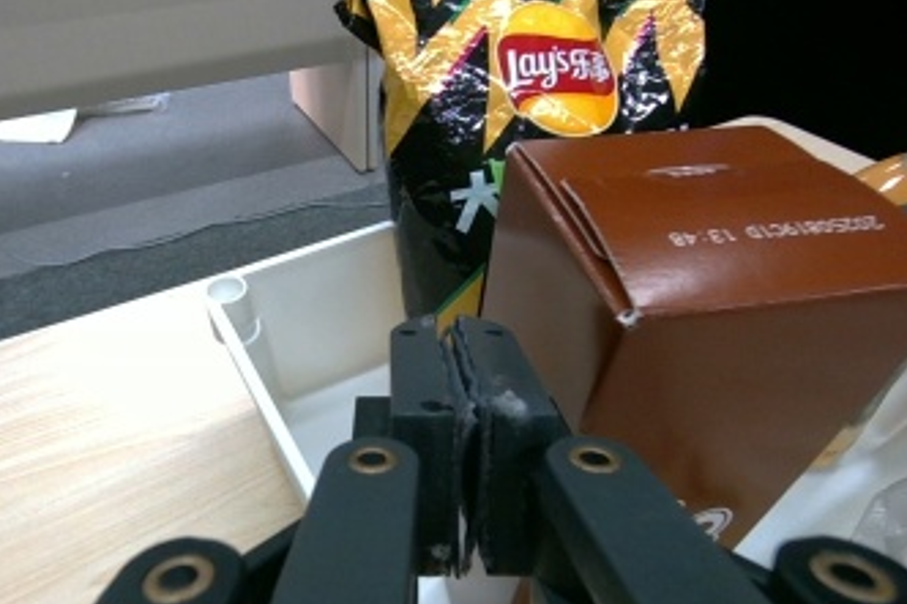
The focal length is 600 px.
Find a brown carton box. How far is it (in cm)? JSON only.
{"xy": [719, 291], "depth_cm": 7.8}
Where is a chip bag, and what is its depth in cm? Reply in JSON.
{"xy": [509, 69], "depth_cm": 21.5}
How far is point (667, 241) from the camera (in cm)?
8.4
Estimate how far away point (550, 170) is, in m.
0.100
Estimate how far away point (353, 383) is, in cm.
31.1
